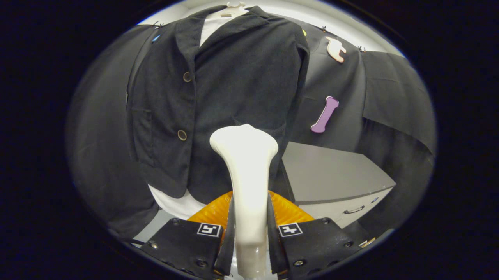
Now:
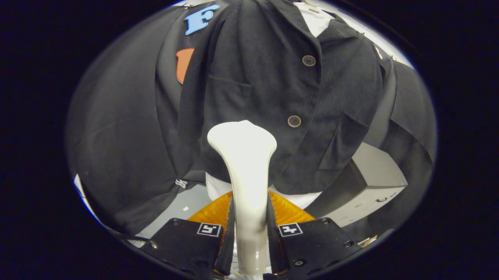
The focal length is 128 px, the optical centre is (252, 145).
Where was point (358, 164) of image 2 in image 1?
[291, 170]
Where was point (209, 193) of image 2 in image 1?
[155, 199]
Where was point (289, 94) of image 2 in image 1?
[172, 110]
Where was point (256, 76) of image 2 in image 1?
[153, 101]
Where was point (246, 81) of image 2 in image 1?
[149, 107]
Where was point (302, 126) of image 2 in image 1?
[187, 136]
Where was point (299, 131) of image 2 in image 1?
[186, 140]
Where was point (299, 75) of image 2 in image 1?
[178, 92]
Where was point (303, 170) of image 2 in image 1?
[210, 178]
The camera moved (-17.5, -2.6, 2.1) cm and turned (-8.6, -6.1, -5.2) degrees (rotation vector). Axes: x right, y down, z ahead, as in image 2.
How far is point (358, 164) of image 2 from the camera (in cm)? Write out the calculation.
Match in image 1: (291, 170)
Lens distortion: too large to triangulate
Depth ≈ 25.7 cm
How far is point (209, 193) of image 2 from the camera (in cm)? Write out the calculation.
Match in image 1: (155, 199)
Lens distortion: too large to triangulate
Depth ≈ 32.1 cm
